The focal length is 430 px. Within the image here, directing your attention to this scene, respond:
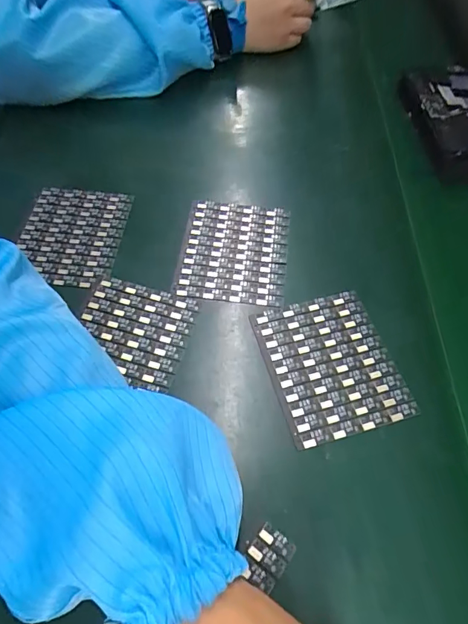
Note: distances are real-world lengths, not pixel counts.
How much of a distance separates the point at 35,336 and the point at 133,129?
1.161 feet

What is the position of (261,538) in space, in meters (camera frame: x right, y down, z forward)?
(0.015, 0.125, 0.237)

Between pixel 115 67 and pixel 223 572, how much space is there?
476mm

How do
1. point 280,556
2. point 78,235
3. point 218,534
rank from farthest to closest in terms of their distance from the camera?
point 78,235 > point 280,556 > point 218,534

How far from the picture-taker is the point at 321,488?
25.3cm

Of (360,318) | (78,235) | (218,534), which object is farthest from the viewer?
(78,235)

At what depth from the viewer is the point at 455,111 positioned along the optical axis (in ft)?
1.434

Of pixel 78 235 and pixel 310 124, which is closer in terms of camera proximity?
pixel 78 235

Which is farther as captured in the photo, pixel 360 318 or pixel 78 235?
pixel 78 235

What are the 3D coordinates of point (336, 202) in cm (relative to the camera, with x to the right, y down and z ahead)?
(11.0, -11.8, 46.1)

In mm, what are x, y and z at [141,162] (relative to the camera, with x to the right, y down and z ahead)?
(-109, -177, 506)

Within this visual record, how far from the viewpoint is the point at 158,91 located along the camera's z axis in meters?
0.491

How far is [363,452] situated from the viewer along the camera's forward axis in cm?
26.4

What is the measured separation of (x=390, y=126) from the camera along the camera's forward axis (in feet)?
1.489

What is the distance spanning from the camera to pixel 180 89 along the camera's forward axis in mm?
501

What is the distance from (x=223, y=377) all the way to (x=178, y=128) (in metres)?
0.312

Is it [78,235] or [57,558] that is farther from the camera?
[78,235]

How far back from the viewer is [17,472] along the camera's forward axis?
7.20 inches

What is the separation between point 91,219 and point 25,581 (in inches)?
10.86

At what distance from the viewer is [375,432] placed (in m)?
0.272

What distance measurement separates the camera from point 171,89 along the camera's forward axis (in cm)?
49.5

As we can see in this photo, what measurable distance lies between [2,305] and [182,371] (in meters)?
0.119
